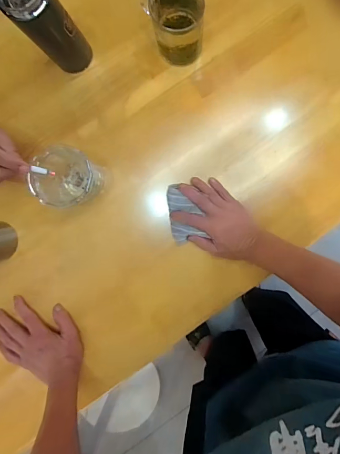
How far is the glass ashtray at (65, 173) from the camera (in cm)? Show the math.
Endpoints: (26, 177), (104, 177)
True span ≈ 13.0 cm
Apparent span = 104 − 26 = 78 px
Focal length ≈ 320 px
Distance from the camera = focal length × true span / apparent span = 320 × 13.0 / 78 = 53.3 cm
